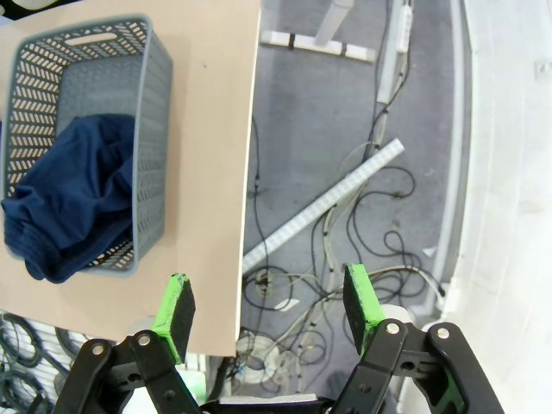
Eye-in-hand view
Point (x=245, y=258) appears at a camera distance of 1.40 m.
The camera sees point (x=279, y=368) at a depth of 1.51 m.
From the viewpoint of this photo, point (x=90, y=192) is 0.33 m away.
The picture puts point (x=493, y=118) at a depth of 1.10 m.
